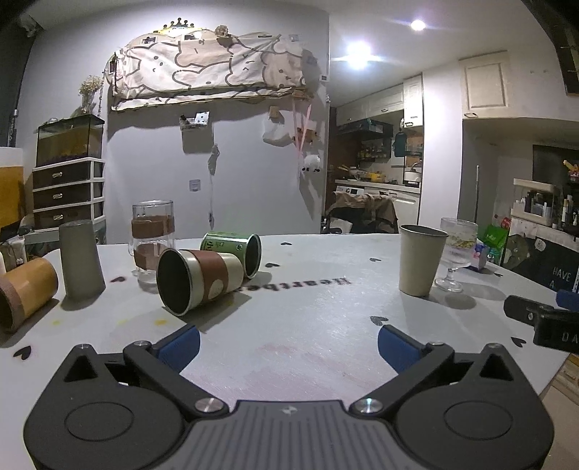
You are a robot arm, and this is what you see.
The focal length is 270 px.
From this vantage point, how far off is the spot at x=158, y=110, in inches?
about 39.5 in
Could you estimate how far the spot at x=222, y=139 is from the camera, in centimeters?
about 115.0 cm
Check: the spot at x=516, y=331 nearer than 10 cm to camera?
no
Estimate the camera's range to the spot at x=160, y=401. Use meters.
about 0.057 m
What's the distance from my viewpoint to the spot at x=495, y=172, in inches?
about 64.7 in
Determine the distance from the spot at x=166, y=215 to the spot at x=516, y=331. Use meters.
about 0.556 m
